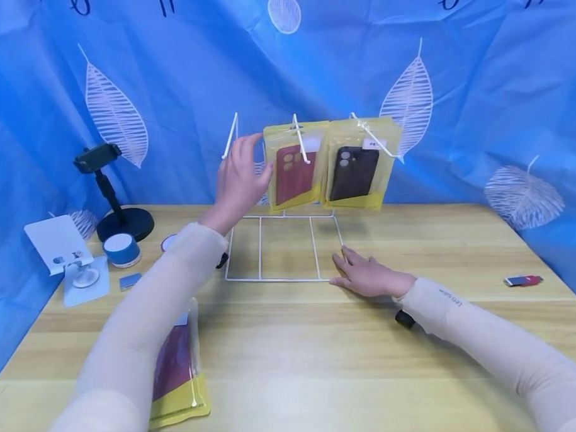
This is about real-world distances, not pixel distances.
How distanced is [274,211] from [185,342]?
31.7cm

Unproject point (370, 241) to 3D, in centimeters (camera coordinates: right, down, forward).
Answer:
(18.9, 6.4, 68.9)

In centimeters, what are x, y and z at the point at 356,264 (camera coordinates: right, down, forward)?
(13.3, 10.5, 57.9)

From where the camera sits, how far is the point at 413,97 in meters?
0.626

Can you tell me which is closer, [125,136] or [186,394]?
[186,394]

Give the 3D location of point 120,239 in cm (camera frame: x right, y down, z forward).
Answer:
(-34.7, 5.5, 58.3)

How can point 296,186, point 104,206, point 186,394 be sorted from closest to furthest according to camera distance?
1. point 186,394
2. point 296,186
3. point 104,206

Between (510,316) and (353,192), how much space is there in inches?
14.37

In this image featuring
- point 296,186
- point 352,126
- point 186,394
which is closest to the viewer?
point 186,394

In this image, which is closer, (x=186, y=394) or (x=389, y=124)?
(x=186, y=394)

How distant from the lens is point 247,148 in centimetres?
42.6

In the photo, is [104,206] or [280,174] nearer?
[280,174]

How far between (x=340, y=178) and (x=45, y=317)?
620mm

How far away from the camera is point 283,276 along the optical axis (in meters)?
0.595

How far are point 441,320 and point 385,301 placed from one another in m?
0.129

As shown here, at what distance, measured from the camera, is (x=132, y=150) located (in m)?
0.643

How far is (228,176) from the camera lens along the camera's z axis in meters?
0.423

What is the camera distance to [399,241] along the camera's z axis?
69.0 centimetres

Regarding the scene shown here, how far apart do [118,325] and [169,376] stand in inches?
7.12

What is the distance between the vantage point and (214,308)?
0.536 m

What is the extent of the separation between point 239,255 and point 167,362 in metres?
0.264

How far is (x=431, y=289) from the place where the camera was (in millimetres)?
448

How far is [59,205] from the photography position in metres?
0.564
